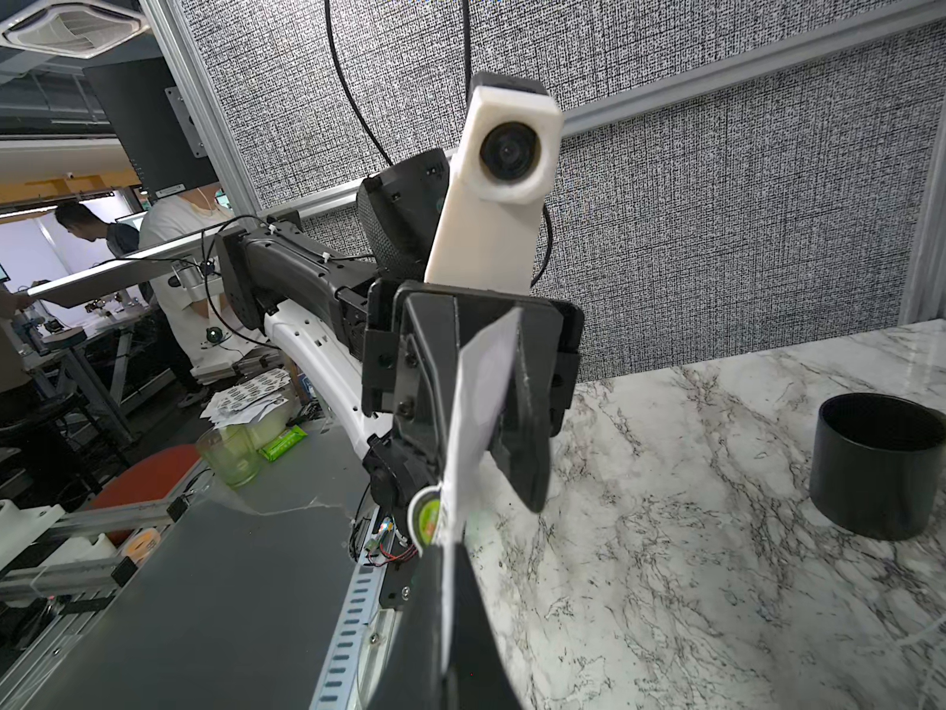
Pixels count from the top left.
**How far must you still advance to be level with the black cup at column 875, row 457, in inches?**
About 8.1 in

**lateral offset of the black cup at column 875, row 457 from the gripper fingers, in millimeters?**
Right 368 mm

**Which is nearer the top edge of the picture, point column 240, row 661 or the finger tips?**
The finger tips

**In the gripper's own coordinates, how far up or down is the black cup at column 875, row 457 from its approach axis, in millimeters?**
Down 146 mm

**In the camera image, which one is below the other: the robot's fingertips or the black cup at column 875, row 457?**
The robot's fingertips

